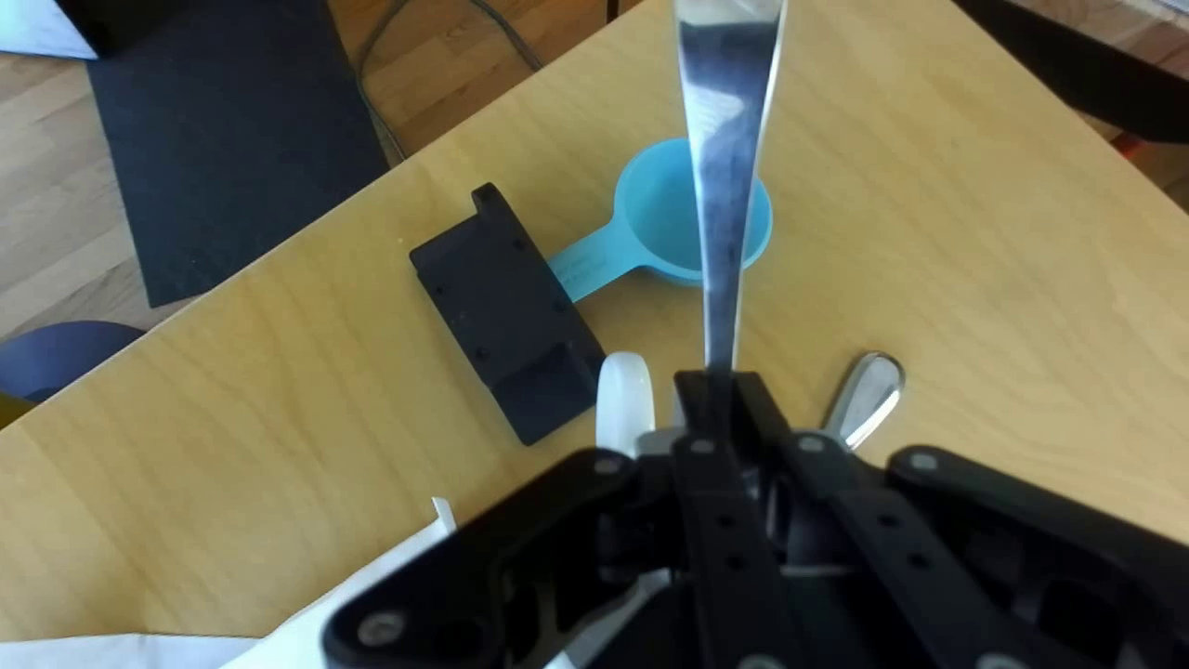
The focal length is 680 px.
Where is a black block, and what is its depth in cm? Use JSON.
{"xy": [502, 317], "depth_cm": 25.9}
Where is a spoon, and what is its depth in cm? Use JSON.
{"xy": [725, 177], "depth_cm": 15.9}
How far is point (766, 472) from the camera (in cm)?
13.6
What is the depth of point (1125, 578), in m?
0.09
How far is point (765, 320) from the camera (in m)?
0.33
